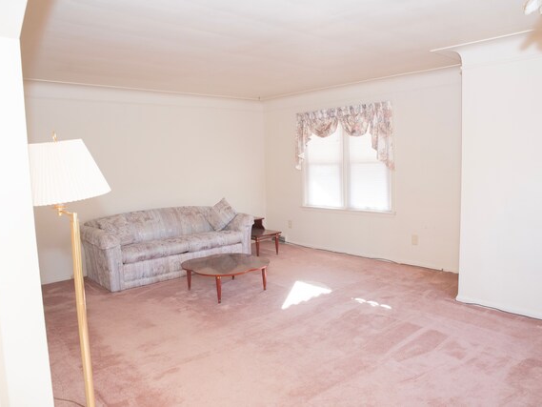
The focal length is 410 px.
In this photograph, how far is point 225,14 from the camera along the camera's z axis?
9.01ft

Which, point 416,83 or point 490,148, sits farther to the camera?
point 416,83

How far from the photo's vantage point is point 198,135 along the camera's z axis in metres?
6.35

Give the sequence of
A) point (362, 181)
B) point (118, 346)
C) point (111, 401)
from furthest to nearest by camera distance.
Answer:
point (362, 181) → point (118, 346) → point (111, 401)

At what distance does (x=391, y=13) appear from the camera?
2813 millimetres

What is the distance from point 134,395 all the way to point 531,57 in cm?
395

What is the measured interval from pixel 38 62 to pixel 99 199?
199 centimetres

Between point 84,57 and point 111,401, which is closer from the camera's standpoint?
point 111,401

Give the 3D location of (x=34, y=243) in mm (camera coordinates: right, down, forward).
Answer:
(-925, 157, 1651)

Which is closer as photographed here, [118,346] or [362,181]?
[118,346]

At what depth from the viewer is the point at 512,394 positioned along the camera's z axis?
2461 millimetres

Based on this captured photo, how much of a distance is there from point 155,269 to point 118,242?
56cm

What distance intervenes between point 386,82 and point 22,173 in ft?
15.3

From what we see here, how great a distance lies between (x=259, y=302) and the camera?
4.17m

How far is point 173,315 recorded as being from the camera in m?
3.94

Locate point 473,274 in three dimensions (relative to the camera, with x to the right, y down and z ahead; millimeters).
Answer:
(1949, 686, 3922)

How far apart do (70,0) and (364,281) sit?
12.5ft

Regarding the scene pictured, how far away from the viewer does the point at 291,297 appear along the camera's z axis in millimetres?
4265

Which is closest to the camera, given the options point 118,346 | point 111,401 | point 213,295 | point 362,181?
point 111,401

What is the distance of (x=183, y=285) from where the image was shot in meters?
4.84

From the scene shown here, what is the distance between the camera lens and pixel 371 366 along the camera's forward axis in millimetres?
2844

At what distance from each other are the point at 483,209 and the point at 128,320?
11.3 feet

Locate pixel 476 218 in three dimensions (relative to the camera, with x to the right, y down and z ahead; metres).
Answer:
(1.95, 0.14, 3.86)
